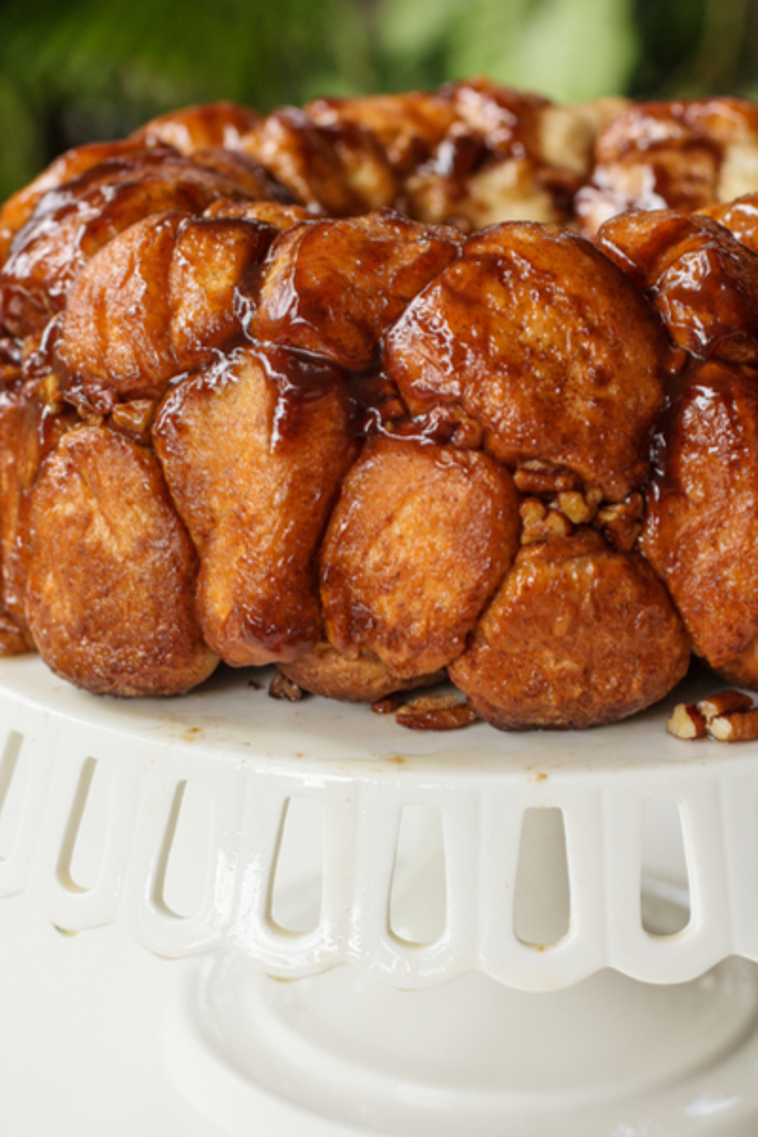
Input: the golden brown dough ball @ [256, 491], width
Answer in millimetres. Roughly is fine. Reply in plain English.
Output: I'd say 33 mm.
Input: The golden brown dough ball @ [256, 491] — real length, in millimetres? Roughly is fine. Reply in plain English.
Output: 64 mm.
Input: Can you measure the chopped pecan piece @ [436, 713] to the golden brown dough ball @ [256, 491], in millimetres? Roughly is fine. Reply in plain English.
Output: Approximately 59 mm.
